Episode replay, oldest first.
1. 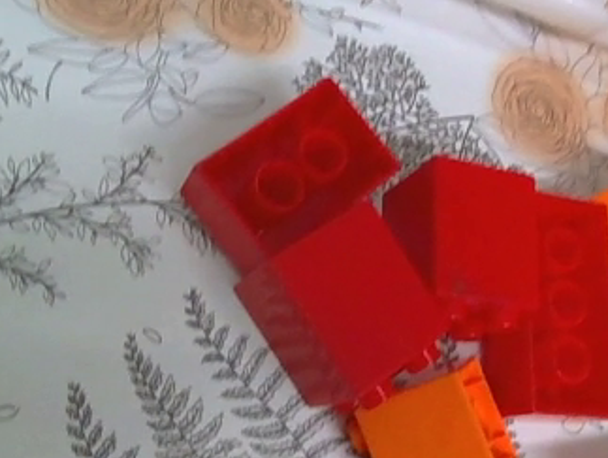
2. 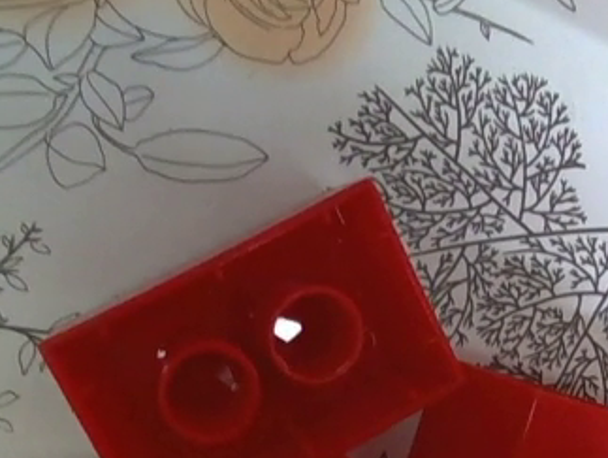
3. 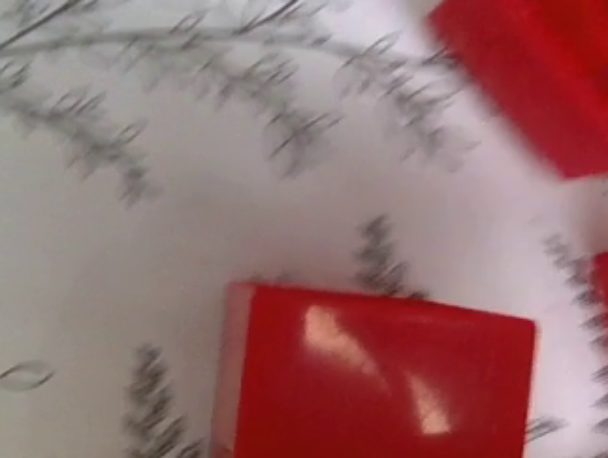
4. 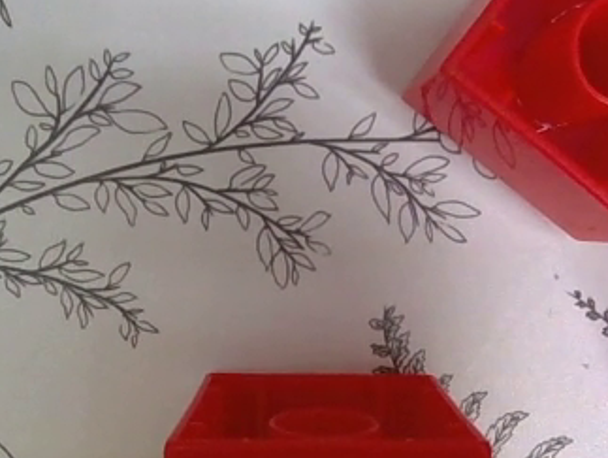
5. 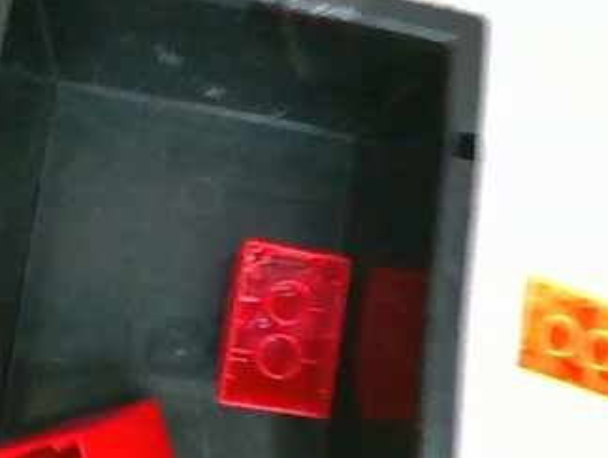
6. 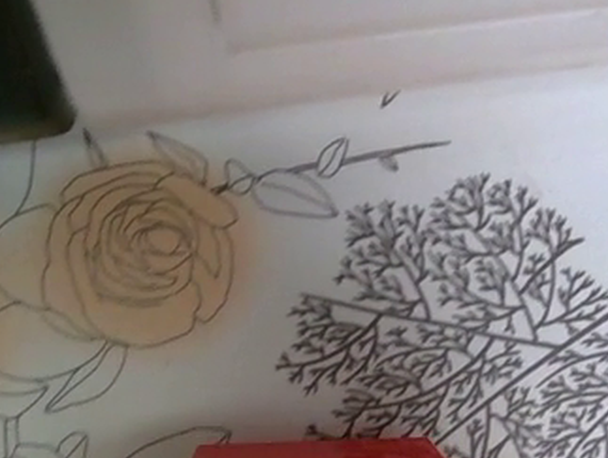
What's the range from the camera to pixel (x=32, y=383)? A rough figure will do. ~10 cm.
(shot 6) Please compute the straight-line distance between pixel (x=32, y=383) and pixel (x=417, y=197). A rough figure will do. ~6 cm.
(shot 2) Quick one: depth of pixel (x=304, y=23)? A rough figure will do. ~12 cm.
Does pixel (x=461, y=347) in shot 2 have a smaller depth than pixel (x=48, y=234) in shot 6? No.
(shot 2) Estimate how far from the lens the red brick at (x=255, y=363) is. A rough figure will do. ~10 cm.
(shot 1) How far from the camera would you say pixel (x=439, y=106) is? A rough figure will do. ~24 cm.
